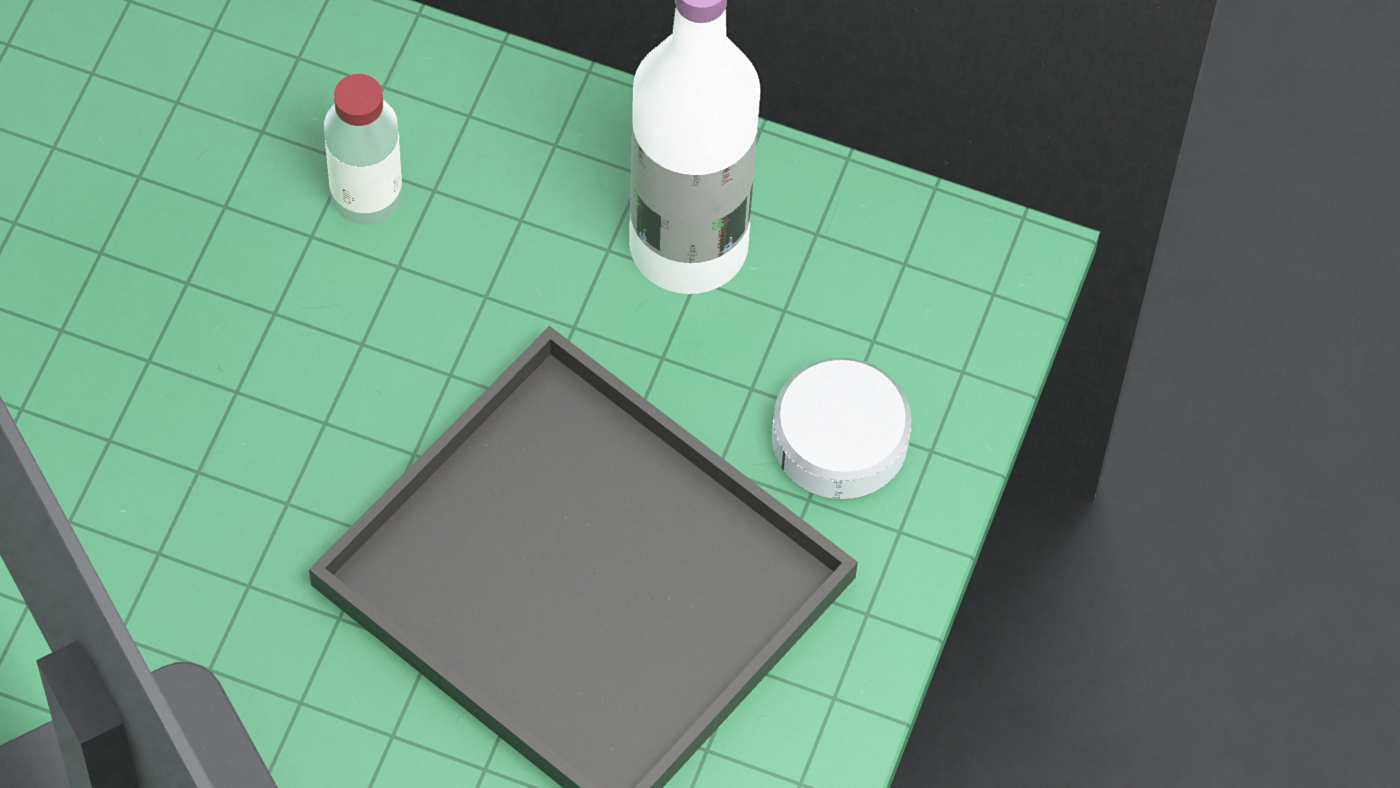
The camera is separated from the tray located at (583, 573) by 2.6 m.
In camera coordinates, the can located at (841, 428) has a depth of 2.7 m.
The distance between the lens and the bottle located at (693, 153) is 2.6 m.
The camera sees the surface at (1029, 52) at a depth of 3.1 m.
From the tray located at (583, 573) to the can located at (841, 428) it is 0.2 m.
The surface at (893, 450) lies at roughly 2.7 m from the camera.
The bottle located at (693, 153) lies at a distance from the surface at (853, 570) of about 0.3 m.
